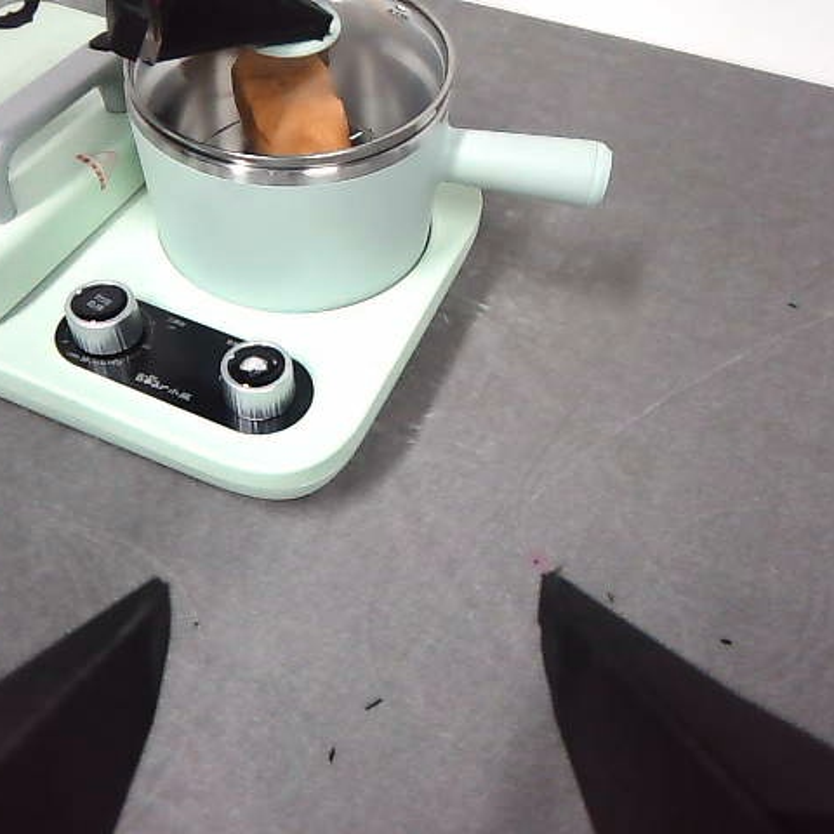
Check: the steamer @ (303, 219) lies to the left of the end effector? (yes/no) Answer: yes
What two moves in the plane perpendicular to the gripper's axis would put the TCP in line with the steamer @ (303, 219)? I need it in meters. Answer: 0.022 meters left / 0.026 meters up
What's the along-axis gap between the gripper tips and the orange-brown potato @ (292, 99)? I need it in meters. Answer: 0.301 meters
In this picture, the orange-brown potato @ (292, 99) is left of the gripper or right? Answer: left
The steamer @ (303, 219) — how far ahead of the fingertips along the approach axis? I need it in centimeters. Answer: 25.8 centimeters
